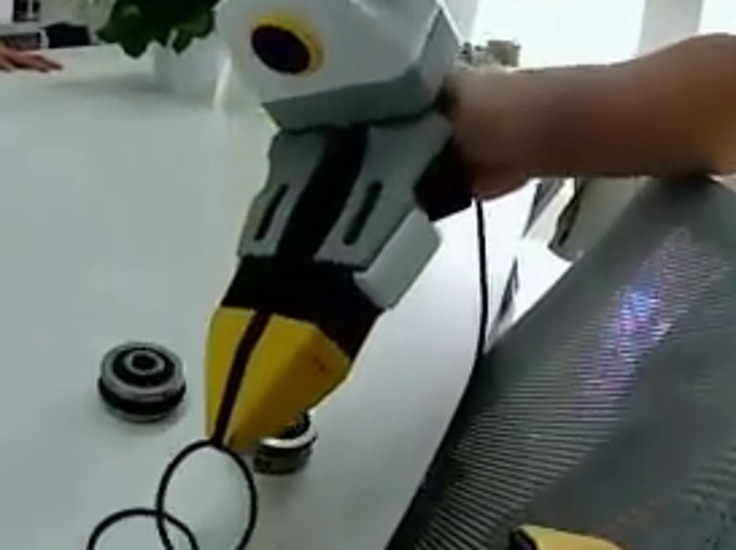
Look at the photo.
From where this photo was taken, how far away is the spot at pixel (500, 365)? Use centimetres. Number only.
37.7
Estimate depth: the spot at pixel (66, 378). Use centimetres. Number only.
25.6
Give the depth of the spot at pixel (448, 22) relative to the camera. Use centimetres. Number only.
20.2
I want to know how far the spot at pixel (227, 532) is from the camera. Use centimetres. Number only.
21.2
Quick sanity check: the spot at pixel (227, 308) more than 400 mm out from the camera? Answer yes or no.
No.
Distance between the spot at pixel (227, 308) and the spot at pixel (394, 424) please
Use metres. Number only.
0.143
